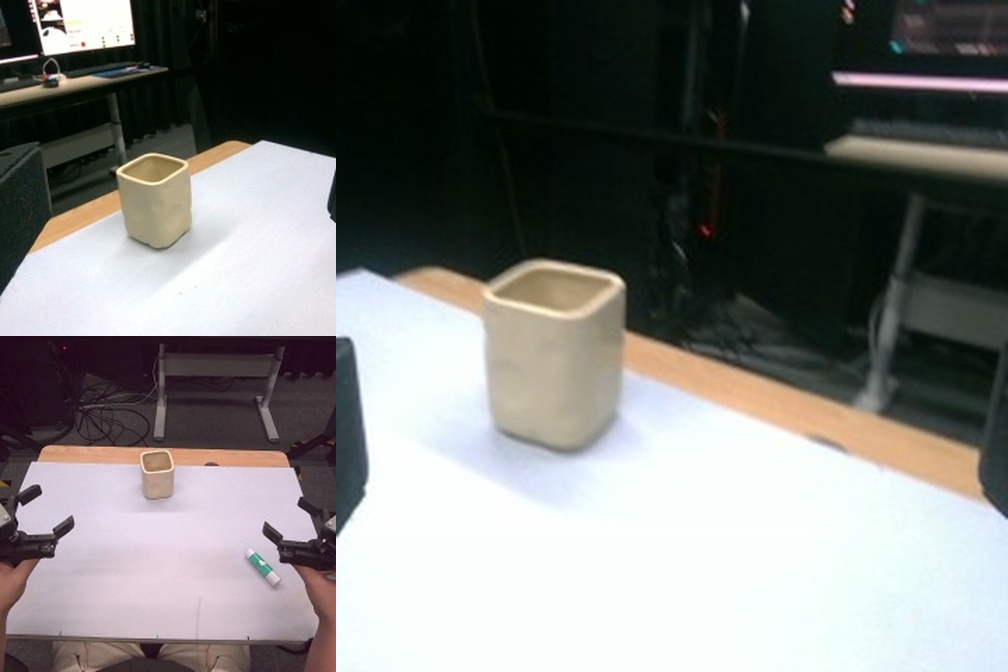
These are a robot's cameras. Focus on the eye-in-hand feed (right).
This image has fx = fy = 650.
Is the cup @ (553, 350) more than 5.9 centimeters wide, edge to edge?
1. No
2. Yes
2
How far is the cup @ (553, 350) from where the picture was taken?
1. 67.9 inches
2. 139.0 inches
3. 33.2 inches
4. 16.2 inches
4
